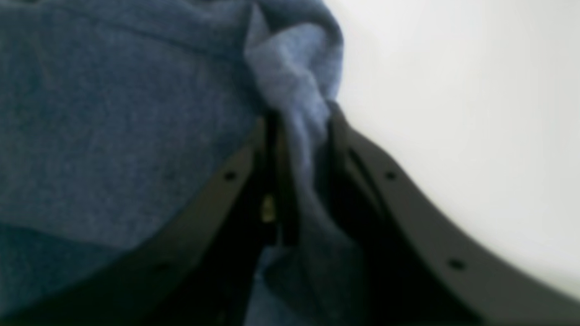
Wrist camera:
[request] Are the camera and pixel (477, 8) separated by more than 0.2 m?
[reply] No.
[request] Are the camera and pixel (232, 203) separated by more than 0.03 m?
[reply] Yes.
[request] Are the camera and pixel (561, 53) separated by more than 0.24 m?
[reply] No.
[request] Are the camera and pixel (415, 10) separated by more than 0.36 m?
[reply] No.
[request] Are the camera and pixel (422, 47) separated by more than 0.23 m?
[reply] No.
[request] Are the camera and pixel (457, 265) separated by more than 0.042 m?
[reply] Yes.
